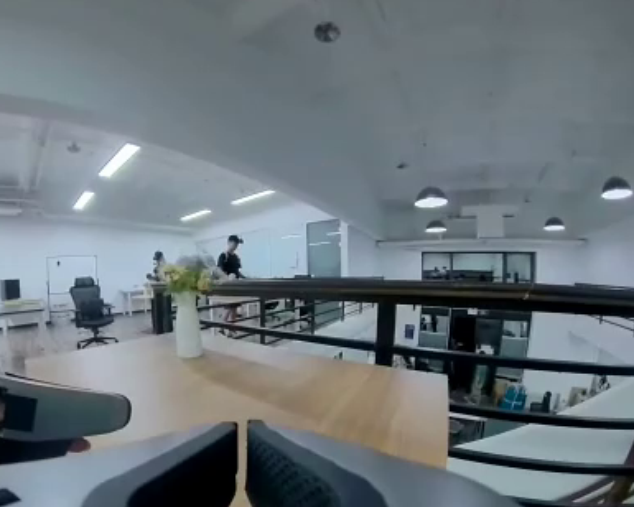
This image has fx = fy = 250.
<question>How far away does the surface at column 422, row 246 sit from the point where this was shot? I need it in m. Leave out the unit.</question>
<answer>6.7</answer>
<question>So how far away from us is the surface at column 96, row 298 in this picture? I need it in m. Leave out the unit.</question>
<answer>2.8</answer>
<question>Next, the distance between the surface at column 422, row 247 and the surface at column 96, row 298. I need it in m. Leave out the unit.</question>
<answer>7.3</answer>
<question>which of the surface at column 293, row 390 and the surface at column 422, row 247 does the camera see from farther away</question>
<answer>surface at column 422, row 247</answer>
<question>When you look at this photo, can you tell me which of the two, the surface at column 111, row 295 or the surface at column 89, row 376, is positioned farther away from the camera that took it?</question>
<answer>surface at column 111, row 295</answer>
